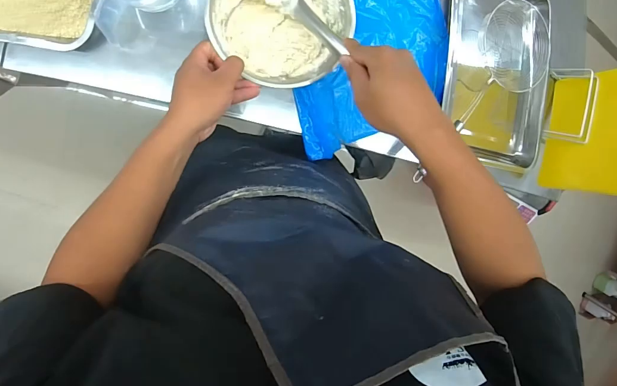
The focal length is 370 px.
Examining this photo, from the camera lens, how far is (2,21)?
34.2cm

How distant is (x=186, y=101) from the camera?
14.39 inches

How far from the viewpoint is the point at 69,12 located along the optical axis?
37.7 cm

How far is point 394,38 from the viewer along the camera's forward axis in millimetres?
534

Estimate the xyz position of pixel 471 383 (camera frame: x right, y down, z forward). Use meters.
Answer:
(0.110, 0.124, 0.197)

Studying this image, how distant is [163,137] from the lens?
1.148 ft

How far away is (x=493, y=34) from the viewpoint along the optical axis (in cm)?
59.2

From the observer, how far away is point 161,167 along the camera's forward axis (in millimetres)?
354

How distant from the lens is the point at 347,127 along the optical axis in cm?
54.8

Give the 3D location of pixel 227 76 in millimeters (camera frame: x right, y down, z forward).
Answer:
(-90, -132, 393)

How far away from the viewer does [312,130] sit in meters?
0.551

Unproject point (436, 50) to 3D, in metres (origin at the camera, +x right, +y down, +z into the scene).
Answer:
(0.230, -0.236, 0.571)
